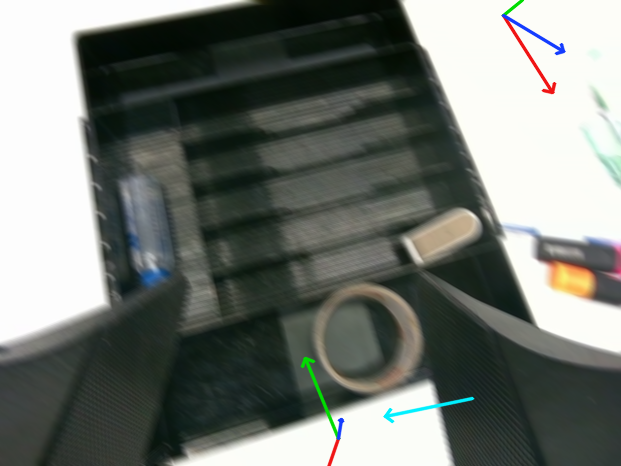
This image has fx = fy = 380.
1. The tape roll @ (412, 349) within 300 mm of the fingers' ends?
Yes
